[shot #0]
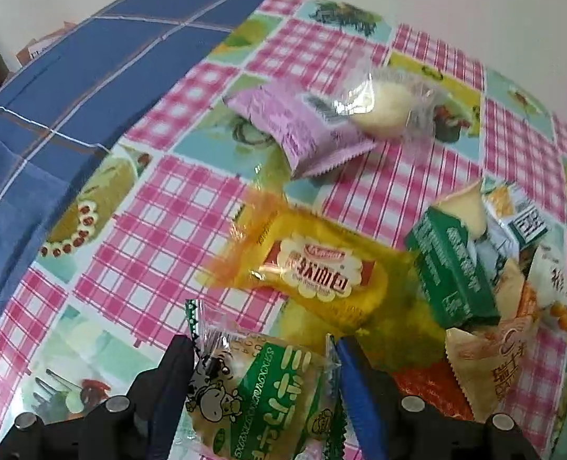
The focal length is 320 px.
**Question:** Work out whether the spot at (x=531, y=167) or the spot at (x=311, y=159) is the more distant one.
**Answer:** The spot at (x=531, y=167).

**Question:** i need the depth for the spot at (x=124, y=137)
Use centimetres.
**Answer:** 23.9 centimetres.

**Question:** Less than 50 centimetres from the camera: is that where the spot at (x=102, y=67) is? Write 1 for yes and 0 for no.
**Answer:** 1

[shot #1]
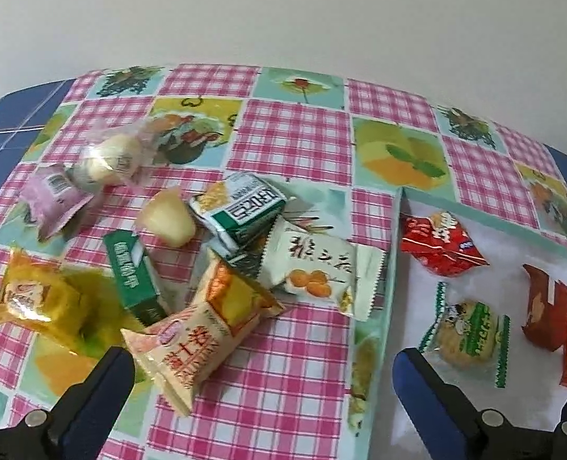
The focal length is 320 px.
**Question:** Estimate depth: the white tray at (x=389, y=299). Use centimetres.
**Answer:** 20.7 centimetres.

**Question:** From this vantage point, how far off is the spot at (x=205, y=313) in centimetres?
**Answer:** 17.9 centimetres.

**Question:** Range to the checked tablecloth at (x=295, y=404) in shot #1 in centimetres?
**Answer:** 18.9 centimetres.

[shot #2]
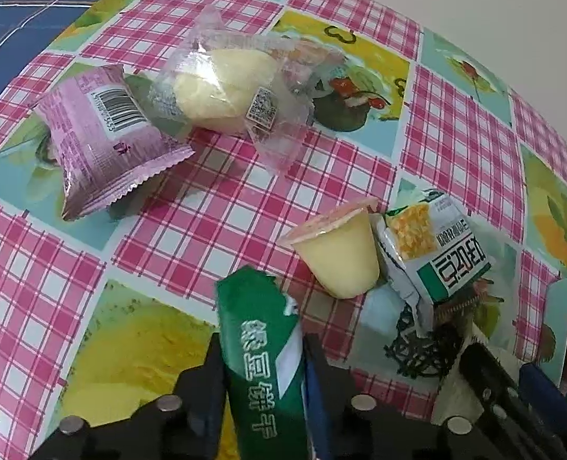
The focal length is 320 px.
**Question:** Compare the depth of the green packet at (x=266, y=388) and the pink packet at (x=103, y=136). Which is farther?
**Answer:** The pink packet.

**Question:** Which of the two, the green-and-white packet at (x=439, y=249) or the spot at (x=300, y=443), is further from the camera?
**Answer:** The green-and-white packet at (x=439, y=249).

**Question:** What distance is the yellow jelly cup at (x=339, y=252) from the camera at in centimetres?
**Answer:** 13.1 centimetres.

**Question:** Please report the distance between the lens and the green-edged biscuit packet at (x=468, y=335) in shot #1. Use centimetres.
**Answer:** 19.9 centimetres.

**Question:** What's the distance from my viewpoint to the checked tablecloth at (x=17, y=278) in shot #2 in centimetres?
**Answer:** 12.1 centimetres.

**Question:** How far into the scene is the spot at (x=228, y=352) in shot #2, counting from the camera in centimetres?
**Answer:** 9.6 centimetres.

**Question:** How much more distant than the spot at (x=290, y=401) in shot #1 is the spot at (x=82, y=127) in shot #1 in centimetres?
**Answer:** 15.9 centimetres.

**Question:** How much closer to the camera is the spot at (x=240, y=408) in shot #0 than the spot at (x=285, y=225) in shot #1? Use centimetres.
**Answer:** 16.8 centimetres.

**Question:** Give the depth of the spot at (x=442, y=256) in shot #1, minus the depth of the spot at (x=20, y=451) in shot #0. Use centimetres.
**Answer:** 18.0 centimetres.

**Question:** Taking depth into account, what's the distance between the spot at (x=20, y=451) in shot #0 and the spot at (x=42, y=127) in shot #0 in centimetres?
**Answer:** 31.5 centimetres.

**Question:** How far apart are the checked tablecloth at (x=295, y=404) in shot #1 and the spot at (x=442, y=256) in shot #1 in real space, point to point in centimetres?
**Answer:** 14.9 centimetres.

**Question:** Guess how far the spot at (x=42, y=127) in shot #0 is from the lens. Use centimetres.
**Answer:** 24.6 centimetres.

